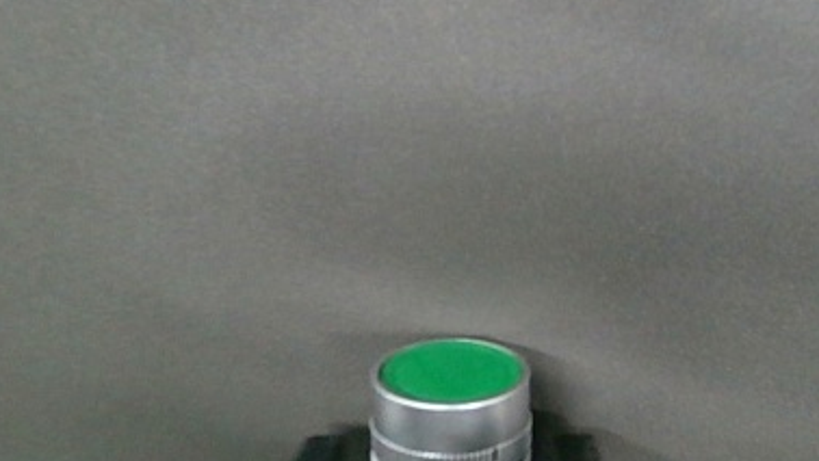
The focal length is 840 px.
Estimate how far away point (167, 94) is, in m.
0.14
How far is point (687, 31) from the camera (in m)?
0.14
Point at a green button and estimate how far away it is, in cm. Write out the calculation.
Pixel: (438, 371)
Endpoints: (382, 371), (521, 371)
Apparent size = 521 - 382 = 139 px
True size ≈ 2.3 cm
Depth = focal length * true size / apparent size = 840 * 2.3 / 139 = 13.9 cm
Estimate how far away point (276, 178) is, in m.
0.15
